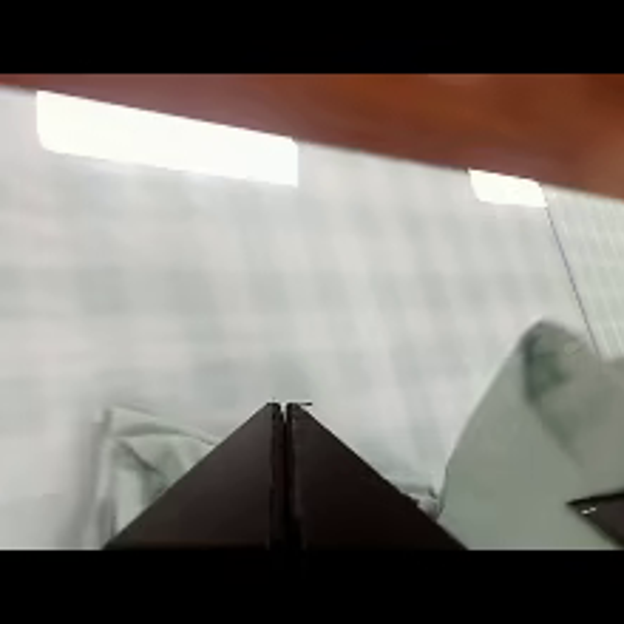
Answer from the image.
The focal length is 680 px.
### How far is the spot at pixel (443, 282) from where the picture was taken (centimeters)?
about 78.5 cm

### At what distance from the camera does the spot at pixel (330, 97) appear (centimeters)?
about 74.4 cm

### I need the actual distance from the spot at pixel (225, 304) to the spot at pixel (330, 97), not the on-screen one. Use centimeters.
about 29.8 cm

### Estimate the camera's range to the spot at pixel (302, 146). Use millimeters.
about 705 mm

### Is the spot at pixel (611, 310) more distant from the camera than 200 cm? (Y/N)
N

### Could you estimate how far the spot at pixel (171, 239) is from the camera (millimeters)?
about 562 mm

